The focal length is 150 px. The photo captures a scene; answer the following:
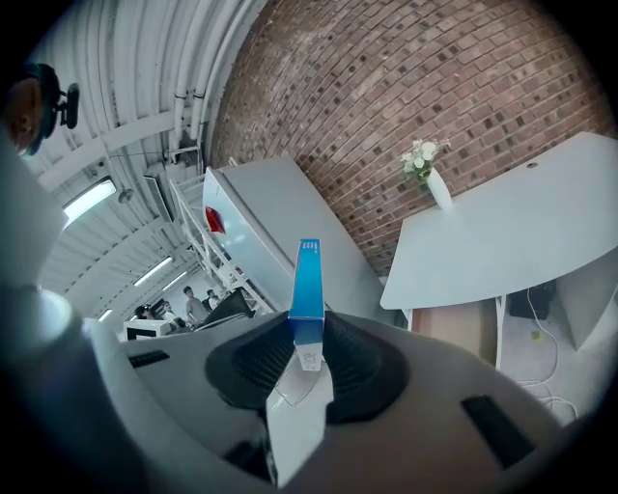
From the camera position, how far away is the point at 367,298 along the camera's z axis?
889mm

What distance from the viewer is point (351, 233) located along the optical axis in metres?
1.05

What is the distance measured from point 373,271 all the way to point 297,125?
3.786 ft

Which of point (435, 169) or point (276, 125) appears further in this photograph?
point (276, 125)

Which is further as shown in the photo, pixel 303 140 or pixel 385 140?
pixel 303 140

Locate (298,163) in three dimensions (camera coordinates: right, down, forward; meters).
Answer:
(-0.072, -0.564, 0.969)

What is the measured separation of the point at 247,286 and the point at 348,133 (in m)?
1.18

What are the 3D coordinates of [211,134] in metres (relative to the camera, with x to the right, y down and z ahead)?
(-1.151, -1.280, 1.306)

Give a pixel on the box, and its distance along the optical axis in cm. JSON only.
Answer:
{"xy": [307, 281], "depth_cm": 10.9}

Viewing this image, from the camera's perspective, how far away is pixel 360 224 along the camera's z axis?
3.161 feet

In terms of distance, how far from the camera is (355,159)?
749mm

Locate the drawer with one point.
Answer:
[464,332]

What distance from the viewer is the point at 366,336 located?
6.4 cm

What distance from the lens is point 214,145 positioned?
1398mm

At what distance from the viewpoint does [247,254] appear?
73.3 cm

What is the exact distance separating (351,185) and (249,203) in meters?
0.61

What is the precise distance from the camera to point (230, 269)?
96.7cm

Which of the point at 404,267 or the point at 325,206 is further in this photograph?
the point at 325,206

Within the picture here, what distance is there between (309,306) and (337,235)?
832 millimetres
